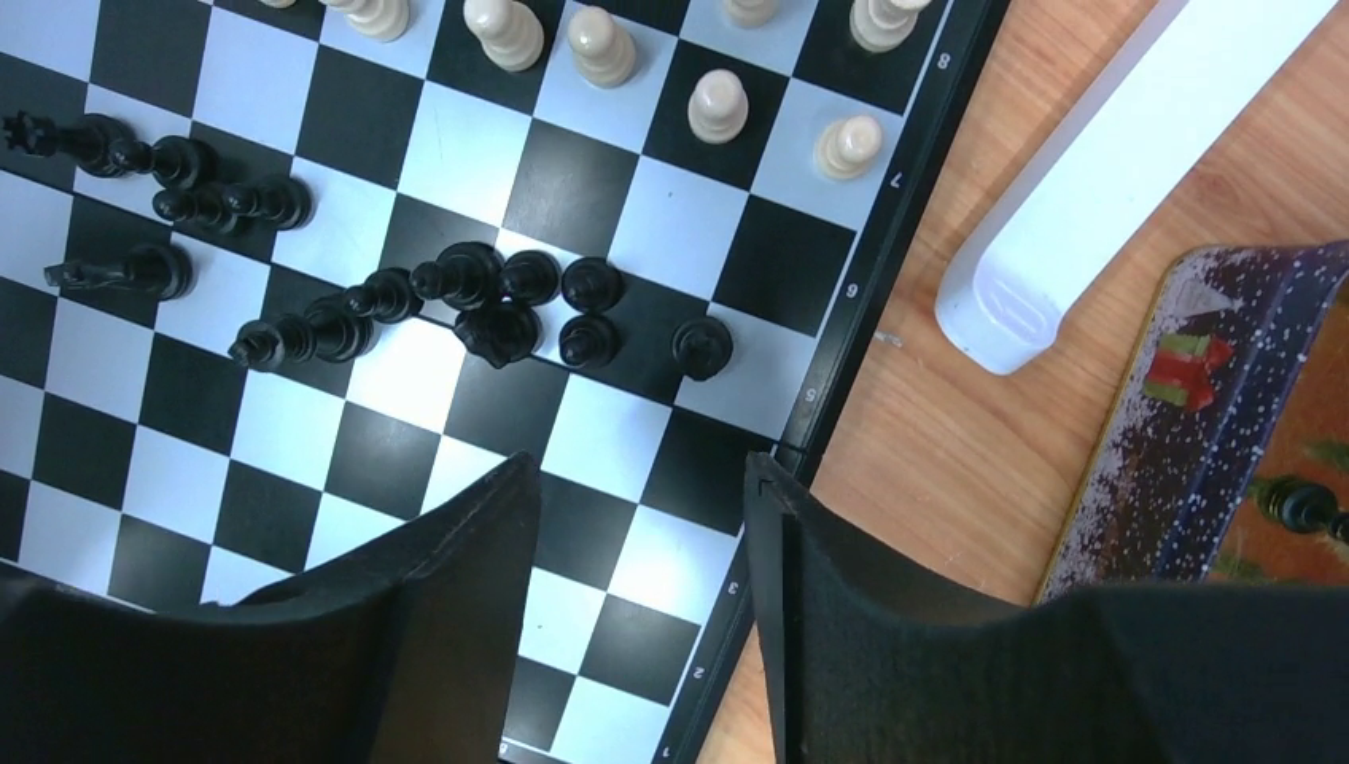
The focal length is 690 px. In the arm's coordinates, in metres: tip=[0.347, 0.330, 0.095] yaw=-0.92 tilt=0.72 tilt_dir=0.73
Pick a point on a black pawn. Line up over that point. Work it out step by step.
Black pawn: pixel (700, 346)
Going straight down, the gripper lands at: (660, 418)
Gap right in the picture ≈ 0.011 m
Gap up in the picture ≈ 0.022 m
Picture right, in the arm's axes = (cos(yaw), sin(yaw)) = (cos(-0.92), sin(-0.92)) = (0.606, -0.796)
Picture up, in the arm's axes = (-sin(yaw), cos(yaw)) = (0.796, 0.606)
Move = gap right × picture right + gap up × picture up = 0.011 × (0.606, -0.796) + 0.022 × (0.796, 0.606) = (0.024, 0.005) m
New position = tip + move = (0.347, 0.330) + (0.024, 0.005) = (0.371, 0.335) m
Length of the move = √(0.024² + 0.005²) = 0.025 m
Lined up already (within 0.02 m)? 0.025 ≥ 0.02, so no
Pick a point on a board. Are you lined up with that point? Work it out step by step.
Board: pixel (199, 473)
Going straight down, the gripper lands at: (660, 418)
Gap right in the picture ≈ -0.148 m
Gap up in the picture ≈ -0.021 m
Picture right, in the arm's axes = (cos(yaw), sin(yaw)) = (cos(-0.92), sin(-0.92)) = (0.606, -0.796)
Picture up, in the arm's axes = (-sin(yaw), cos(yaw)) = (0.796, 0.606)
Move = gap right × picture right + gap up × picture up = -0.148 × (0.606, -0.796) + (-0.021) × (0.796, 0.606) = (-0.106, 0.105) m
New position = tip + move = (0.347, 0.330) + (-0.106, 0.105) = (0.241, 0.435) m
Length of the move = √((-0.106)² + 0.105²) = 0.149 m
Lined up (within 0.02 m)? 0.149 ≥ 0.02, so no
